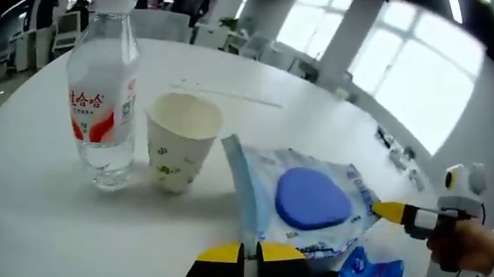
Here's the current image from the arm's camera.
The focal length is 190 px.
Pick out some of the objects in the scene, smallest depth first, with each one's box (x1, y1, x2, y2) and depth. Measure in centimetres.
- wet wipes package: [222, 135, 379, 259], 17.0 cm
- white paper cup: [147, 93, 222, 193], 17.2 cm
- office chair: [131, 10, 191, 43], 71.2 cm
- office chair: [239, 34, 270, 60], 267.3 cm
- green potted plant: [219, 17, 239, 32], 270.8 cm
- office chair: [260, 44, 295, 72], 291.1 cm

